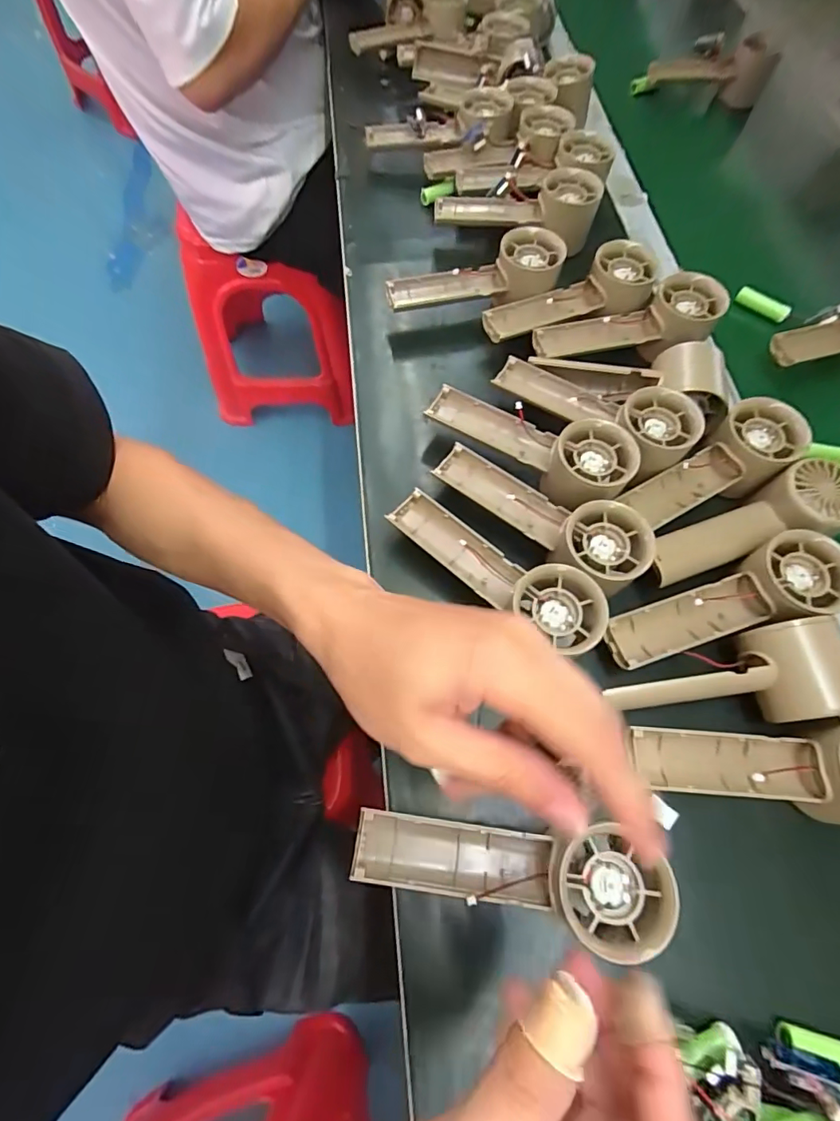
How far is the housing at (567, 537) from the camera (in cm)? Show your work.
Opposite edges: (447, 454), (649, 569)
Physical size ≈ 15.9 cm
Size in the image = √((649 - 447)² + (569 - 454)²) = 232 px
Focal length ≈ 490 px
Distance from the camera = focal length · physical size / size in the image = 490 · 15.9 / 232 = 33.6 cm
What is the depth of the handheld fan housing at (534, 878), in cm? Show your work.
Opposite edges: (359, 815), (679, 920)
Physical size ≈ 17.4 cm
Size in the image = √((679 - 359)² + (920 - 815)²) = 337 px
Distance from the camera = focal length · physical size / size in the image = 490 · 17.4 / 337 = 25.3 cm
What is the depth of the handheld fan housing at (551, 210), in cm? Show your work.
Opposite edges: (435, 202), (586, 241)
Physical size ≈ 15.4 cm
Size in the image = √((586 - 435)² + (241 - 202)²) = 156 px
Distance from the camera = focal length · physical size / size in the image = 490 · 15.4 / 156 = 48.4 cm
